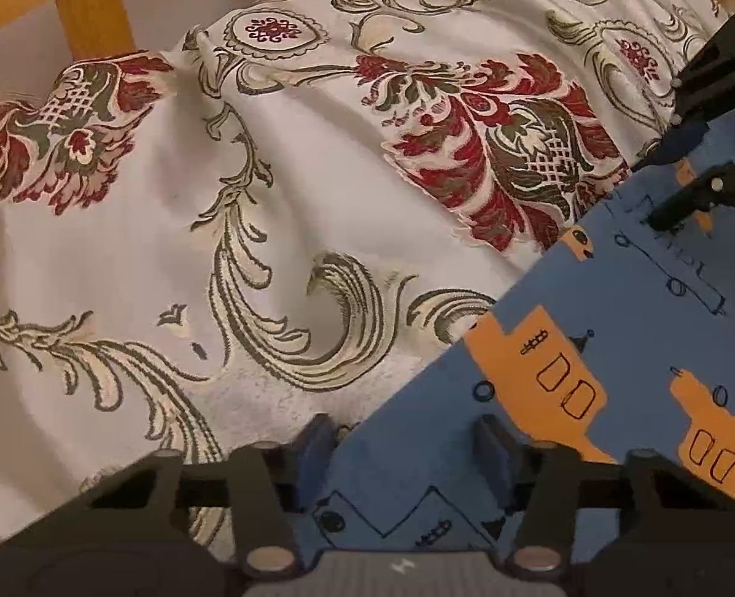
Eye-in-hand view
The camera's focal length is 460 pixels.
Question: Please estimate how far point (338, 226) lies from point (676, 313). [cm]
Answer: about 16.2 cm

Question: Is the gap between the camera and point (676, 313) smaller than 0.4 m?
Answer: yes

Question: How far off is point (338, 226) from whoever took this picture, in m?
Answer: about 0.170 m

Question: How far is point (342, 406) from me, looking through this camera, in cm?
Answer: about 15.7 cm

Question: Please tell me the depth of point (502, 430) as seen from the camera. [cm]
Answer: about 12.7 cm

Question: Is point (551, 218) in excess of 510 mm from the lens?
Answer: no

